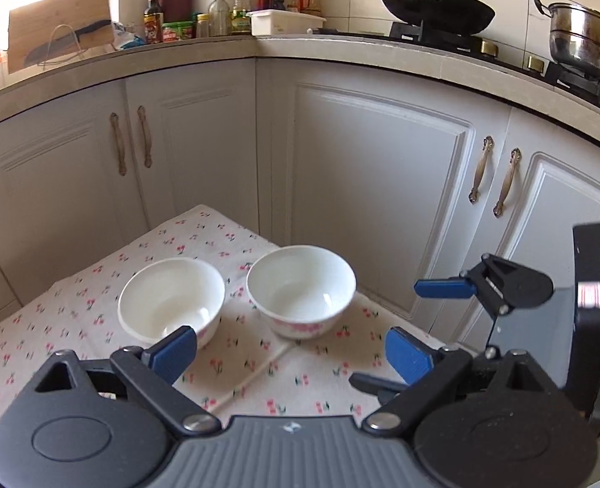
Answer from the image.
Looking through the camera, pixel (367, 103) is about 631mm away.
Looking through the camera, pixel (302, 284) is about 366mm away.
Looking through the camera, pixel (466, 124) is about 515mm away.
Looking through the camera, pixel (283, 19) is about 730mm away.
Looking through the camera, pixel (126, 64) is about 456mm away.
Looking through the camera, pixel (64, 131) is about 454mm away.
